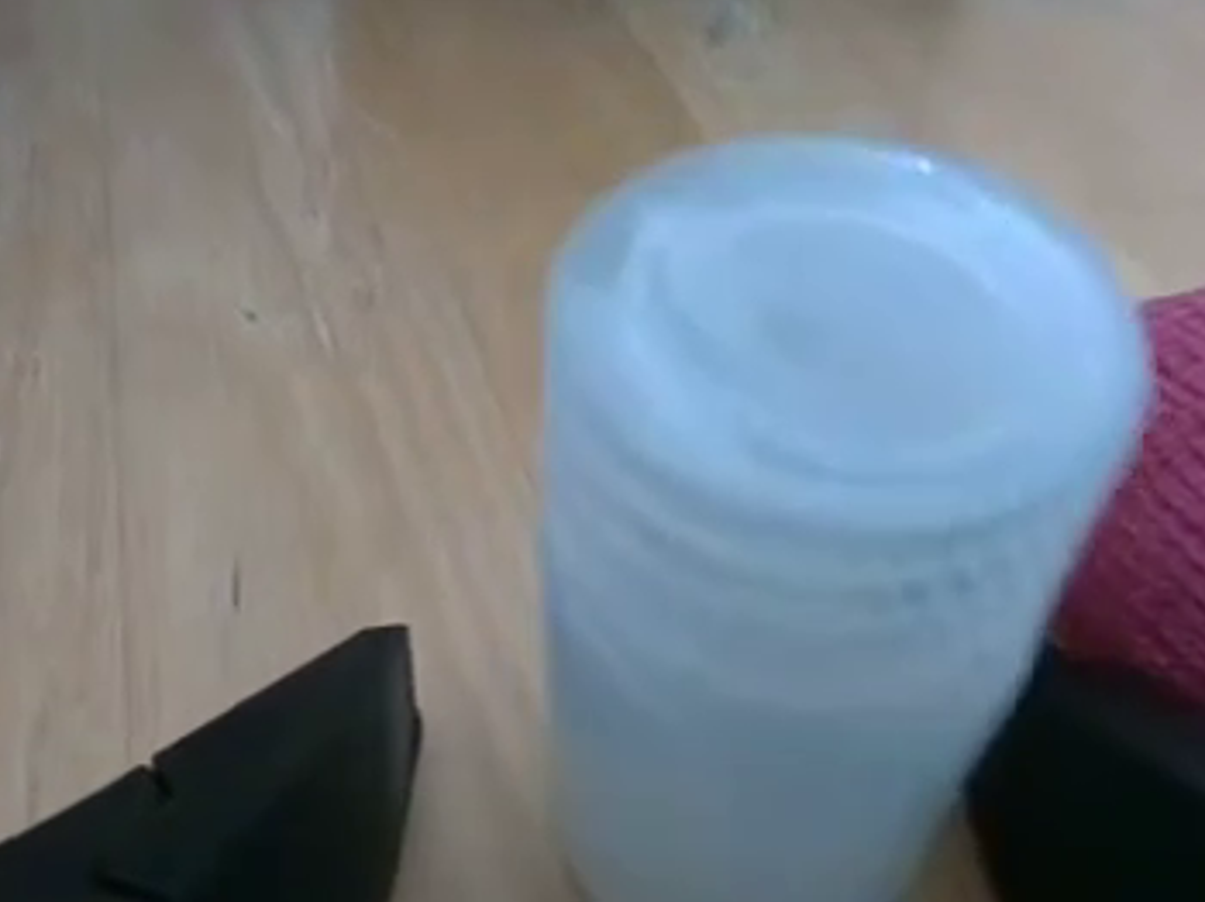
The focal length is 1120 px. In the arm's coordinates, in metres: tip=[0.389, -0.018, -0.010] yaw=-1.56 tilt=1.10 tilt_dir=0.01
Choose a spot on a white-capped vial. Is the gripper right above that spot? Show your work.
White-capped vial: at (821, 545)
Going straight down, the gripper lands at: (678, 671)
Error right in the picture ~ 0.004 m
Error up in the picture ~ -0.020 m, after correcting for the viewing angle (in raw pixels, the point is above the landing spot)
Picture right, in the arm's axes = (cos(yaw), sin(yaw)) = (cos(-1.56), sin(-1.56)) = (0.011, -1.000)
Picture up, in the arm's axes = (-sin(yaw), cos(yaw)) = (1.000, 0.011)
Move = error right * picture right + error up * picture up = 0.004 * (0.011, -1.000) + (-0.020) * (1.000, 0.011) = (-0.020, -0.004) m
Goal = tip + move = (0.389, -0.018) + (-0.020, -0.004) = (0.369, -0.022) m
Length of the move = sqrt((-0.020)**2 + (-0.004)**2) = 0.02040 m
Lined up (within 0.02 m)? 0.02040 >= 0.02, so no
